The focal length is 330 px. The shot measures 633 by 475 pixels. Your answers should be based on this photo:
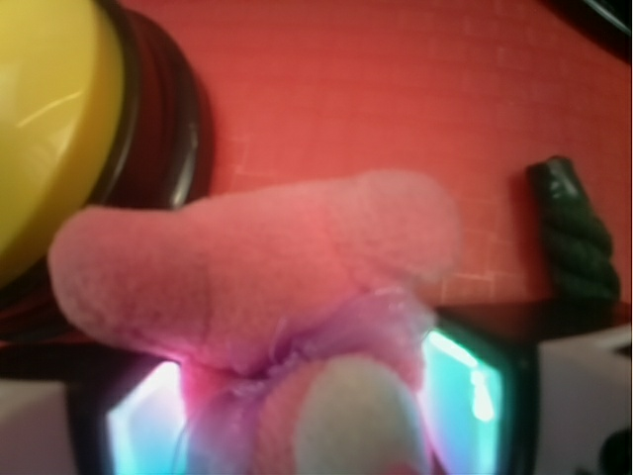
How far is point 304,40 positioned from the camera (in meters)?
0.081

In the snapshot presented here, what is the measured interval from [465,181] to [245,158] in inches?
1.99

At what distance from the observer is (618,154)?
70 mm

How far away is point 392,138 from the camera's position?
0.075 meters

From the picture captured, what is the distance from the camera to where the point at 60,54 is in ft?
0.160

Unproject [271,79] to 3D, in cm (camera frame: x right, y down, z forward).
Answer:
(-0.7, -4.1, 8.0)

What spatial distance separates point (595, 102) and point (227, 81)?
0.302ft

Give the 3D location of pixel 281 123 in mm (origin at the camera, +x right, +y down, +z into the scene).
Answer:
(-5, -29, 78)

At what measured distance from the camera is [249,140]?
3.07 inches

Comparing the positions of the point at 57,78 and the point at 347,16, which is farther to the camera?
the point at 347,16

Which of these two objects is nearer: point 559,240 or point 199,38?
point 559,240

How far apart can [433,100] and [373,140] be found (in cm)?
1.8

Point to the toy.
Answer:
(257, 276)

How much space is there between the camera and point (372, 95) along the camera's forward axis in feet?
0.253

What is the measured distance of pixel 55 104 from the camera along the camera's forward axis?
0.047 meters

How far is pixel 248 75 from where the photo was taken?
0.081 meters

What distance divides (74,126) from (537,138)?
9.3 cm

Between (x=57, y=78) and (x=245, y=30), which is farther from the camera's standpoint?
(x=245, y=30)
